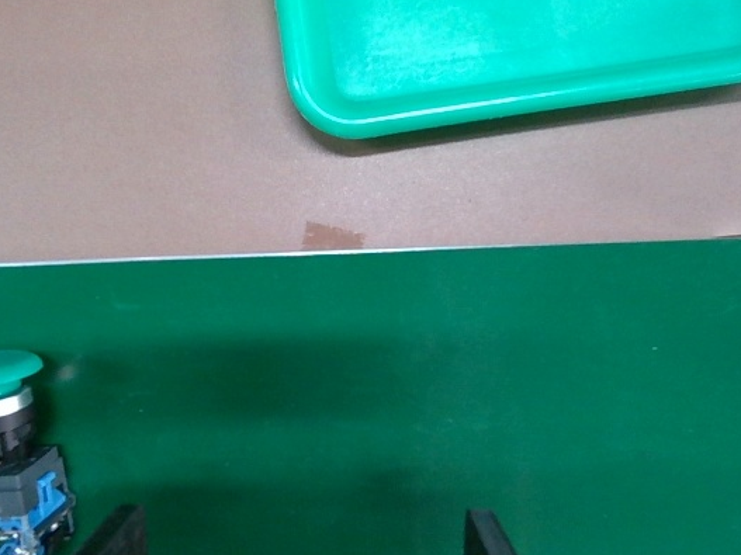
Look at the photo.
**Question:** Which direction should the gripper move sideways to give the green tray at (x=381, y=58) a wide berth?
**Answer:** Left.

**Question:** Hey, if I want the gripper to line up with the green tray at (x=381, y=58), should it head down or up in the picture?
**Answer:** Up.

